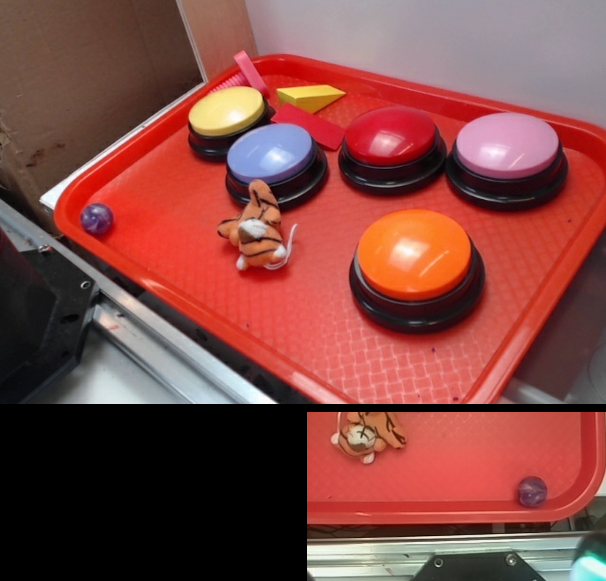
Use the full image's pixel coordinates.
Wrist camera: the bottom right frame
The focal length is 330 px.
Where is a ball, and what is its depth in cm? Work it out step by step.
Location: (533, 489)
Opposite edges: (532, 476), (532, 507)
Span in pixels = 507 - 476 = 31 px
True span ~ 2.6 cm
Distance = focal length * true span / span in pixels = 330 * 2.6 / 31 = 27.7 cm
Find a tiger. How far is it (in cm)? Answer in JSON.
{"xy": [368, 428], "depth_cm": 26.5}
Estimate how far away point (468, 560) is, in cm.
26.9
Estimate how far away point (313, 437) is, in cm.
29.2
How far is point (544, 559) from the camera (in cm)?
28.2
